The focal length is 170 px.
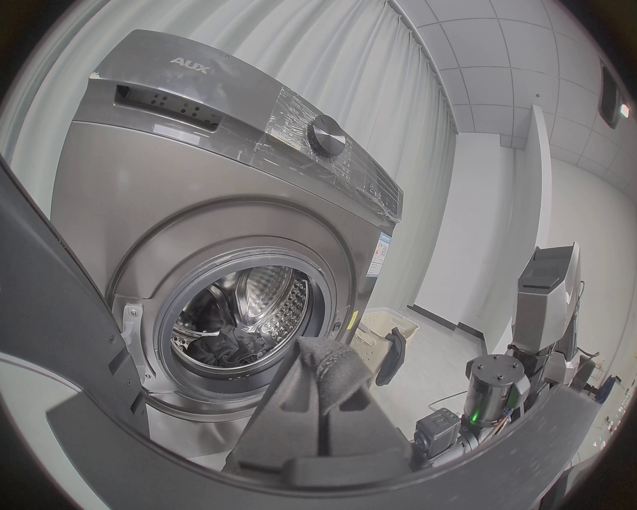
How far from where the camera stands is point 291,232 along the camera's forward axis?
24.4 cm

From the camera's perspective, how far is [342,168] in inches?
9.56

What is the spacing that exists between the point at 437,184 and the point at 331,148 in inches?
80.89

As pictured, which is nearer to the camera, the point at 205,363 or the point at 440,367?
the point at 205,363

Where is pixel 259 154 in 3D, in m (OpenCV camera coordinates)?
(-0.065, -0.109, 0.168)

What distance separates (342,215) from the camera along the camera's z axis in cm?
28.0

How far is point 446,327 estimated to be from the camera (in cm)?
189.1

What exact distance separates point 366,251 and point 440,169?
2.04 meters

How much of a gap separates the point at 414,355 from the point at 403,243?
3.062 feet

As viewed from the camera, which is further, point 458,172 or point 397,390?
point 458,172

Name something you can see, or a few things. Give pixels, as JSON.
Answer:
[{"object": "cloth", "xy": [332, 362]}]

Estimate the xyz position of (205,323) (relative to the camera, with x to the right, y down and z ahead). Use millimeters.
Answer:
(-391, 244, 508)

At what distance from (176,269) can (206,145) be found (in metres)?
0.14

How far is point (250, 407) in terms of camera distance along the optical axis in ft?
0.96

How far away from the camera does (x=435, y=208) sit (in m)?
1.74

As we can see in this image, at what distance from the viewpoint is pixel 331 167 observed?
227mm

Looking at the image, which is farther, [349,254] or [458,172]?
[458,172]

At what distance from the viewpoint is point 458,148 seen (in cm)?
190.6
